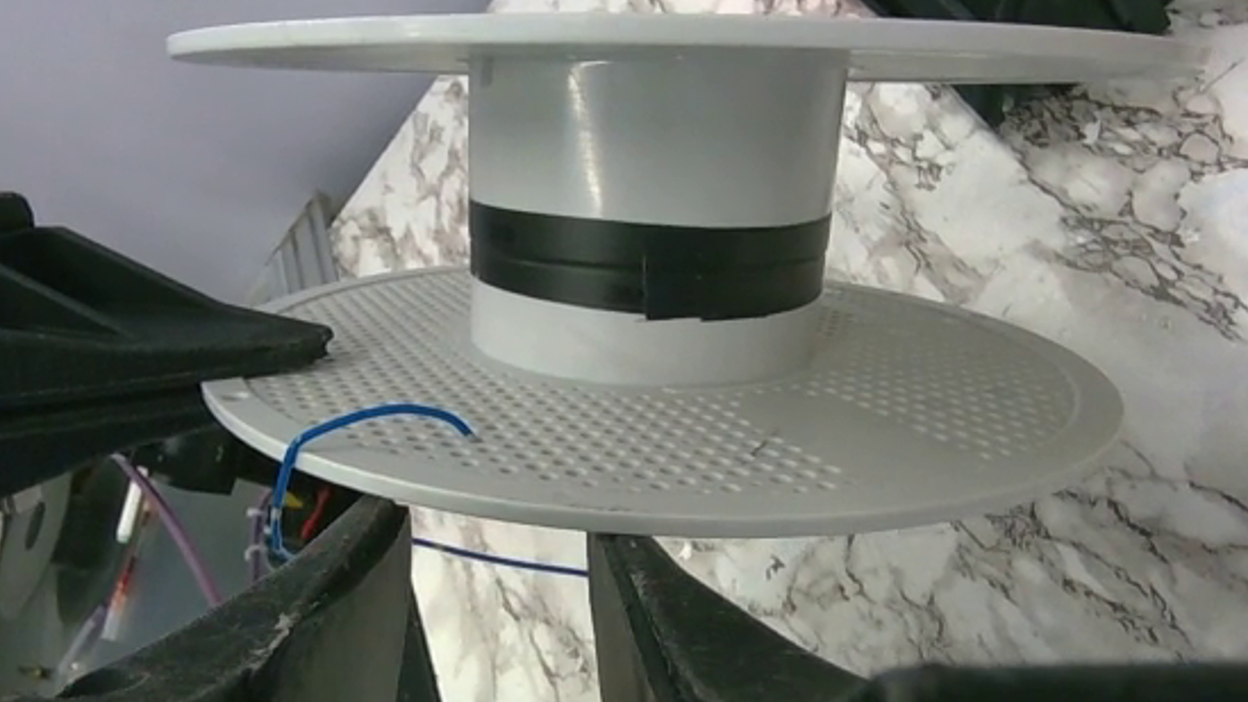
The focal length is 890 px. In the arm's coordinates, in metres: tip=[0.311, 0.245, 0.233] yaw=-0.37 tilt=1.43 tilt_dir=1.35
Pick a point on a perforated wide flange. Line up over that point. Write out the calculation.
Perforated wide flange: at (924, 410)
Spot straight below the gripper: (494, 516)
Error right in the picture ~ 0.049 m
Error up in the picture ~ 0.025 m
Picture right, in the arm's axes = (cos(yaw), sin(yaw)) = (cos(-0.37), sin(-0.37)) = (0.932, -0.362)
Picture up, in the arm's axes = (-sin(yaw), cos(yaw)) = (0.362, 0.932)
Move = error right * picture right + error up * picture up = 0.049 * (0.932, -0.362) + 0.025 * (0.362, 0.932) = (0.055, 0.006) m
New position = tip + move = (0.311, 0.245) + (0.055, 0.006) = (0.366, 0.251) m
Length of the move = sqrt(0.055**2 + 0.006**2) = 0.055 m
Already lined up (within 0.02 m)? 0.055 >= 0.02, so no
